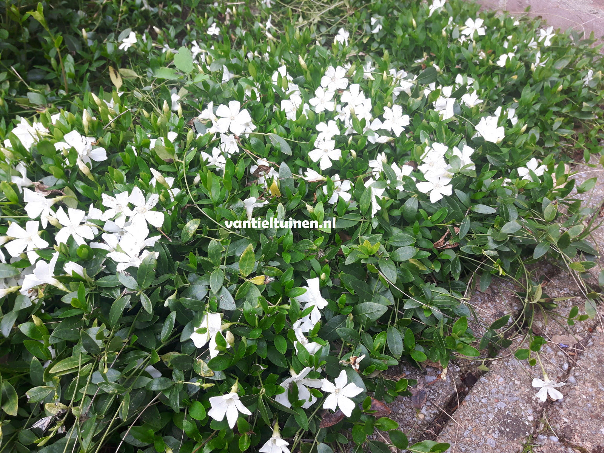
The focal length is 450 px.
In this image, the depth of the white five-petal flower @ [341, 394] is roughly 284 millimeters.
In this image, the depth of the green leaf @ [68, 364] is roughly 279 millimeters.
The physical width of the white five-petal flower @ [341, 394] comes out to 27 millimeters.
